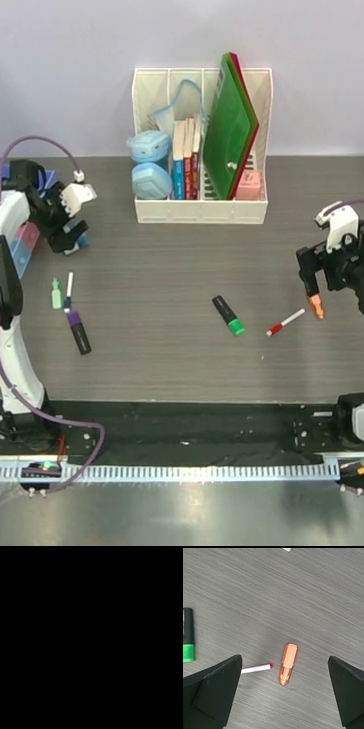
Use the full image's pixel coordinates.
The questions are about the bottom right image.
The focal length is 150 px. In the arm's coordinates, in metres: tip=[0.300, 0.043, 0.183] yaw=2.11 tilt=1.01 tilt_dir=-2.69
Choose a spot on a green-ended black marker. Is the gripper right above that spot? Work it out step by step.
Green-ended black marker: pixel (186, 640)
Going straight down, the gripper lands at: (274, 658)
Offset right in the picture ≈ -0.167 m
Offset up in the picture ≈ 0.032 m
Picture right, in the arm's axes = (cos(yaw), sin(yaw)) = (cos(2.11), sin(2.11)) = (-0.513, 0.858)
Picture up, in the arm's axes = (-sin(yaw), cos(yaw)) = (-0.858, -0.513)
Move = offset right × picture right + offset up × picture up = -0.167 × (-0.513, 0.858) + 0.032 × (-0.858, -0.513) = (0.058, -0.160) m
Target = tip + move = (0.300, 0.043) + (0.058, -0.160) = (0.358, -0.117) m
Distance to move = √(0.058² + (-0.160)²) = 0.170 m
Lined up (within 0.02 m)? 0.170 ≥ 0.02, so no
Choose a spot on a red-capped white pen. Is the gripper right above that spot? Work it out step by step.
Red-capped white pen: pixel (256, 669)
Going straight down, the gripper lands at: (274, 658)
Offset right in the picture ≈ -0.036 m
Offset up in the picture ≈ -0.021 m
Picture right, in the arm's axes = (cos(yaw), sin(yaw)) = (cos(2.11), sin(2.11)) = (-0.513, 0.858)
Picture up, in the arm's axes = (-sin(yaw), cos(yaw)) = (-0.858, -0.513)
Move = offset right × picture right + offset up × picture up = -0.036 × (-0.513, 0.858) + (-0.021) × (-0.858, -0.513) = (0.036, -0.020) m
Target = tip + move = (0.300, 0.043) + (0.036, -0.020) = (0.336, 0.023) m
Distance to move = √(0.036² + (-0.020)²) = 0.041 m
Lined up (within 0.02 m)? 0.041 ≥ 0.02, so no
